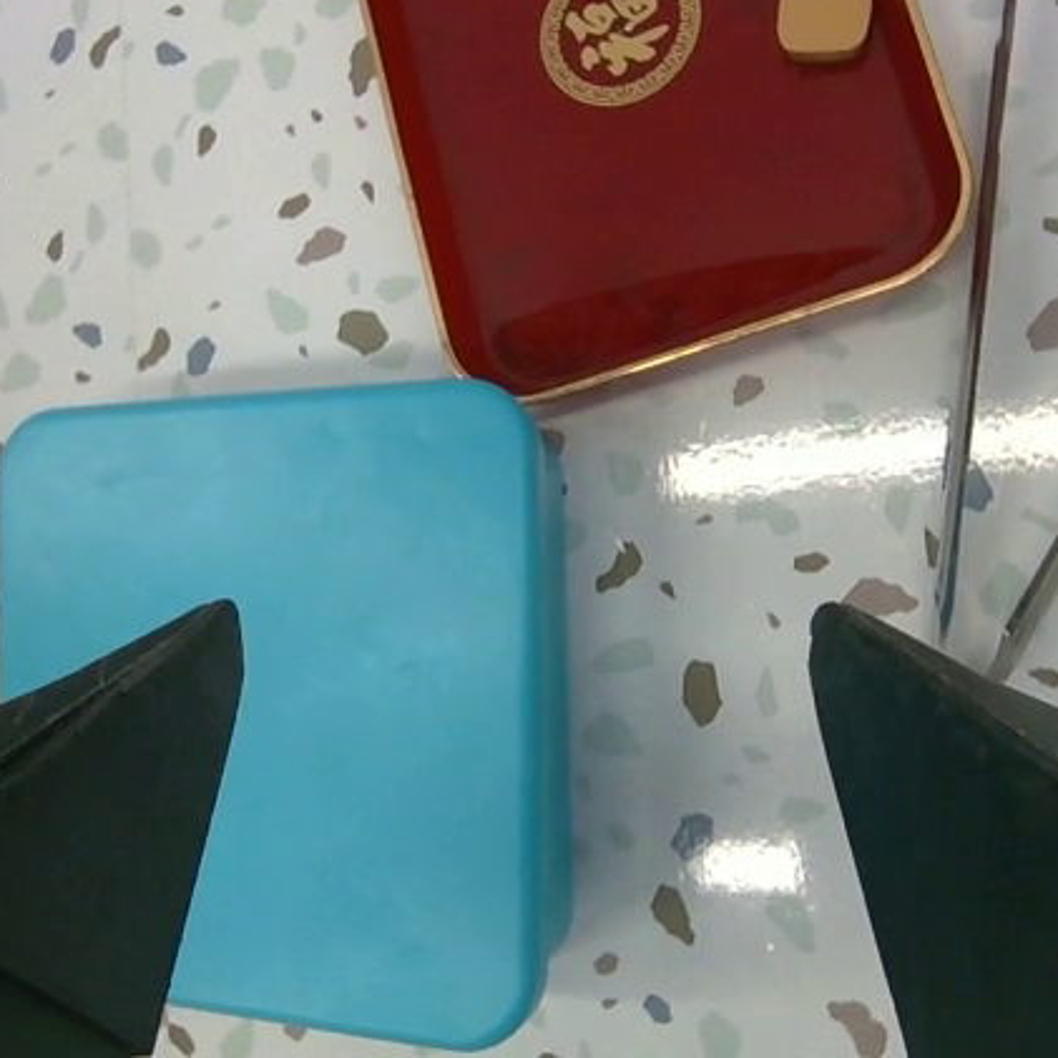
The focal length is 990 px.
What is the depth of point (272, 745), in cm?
28.6
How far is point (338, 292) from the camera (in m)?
0.366
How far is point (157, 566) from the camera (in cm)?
30.2
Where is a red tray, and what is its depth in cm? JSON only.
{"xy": [667, 192], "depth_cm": 32.5}
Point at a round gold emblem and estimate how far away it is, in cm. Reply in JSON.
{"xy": [621, 23], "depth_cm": 33.3}
